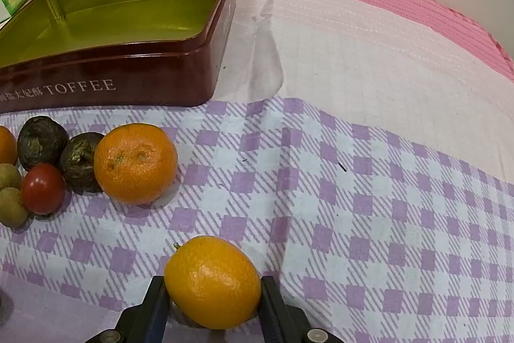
Prompt: Does moving the purple-checked cloth at column 371, row 200 to the image centre require decreasing its x-coordinate? Format: JSON
Response: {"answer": "yes"}

Prompt: If a hook dragged the purple-checked cloth at column 371, row 200 horizontally until it reached the nearer side edge of the picture, would it move right or left? Format: JSON
Response: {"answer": "right"}

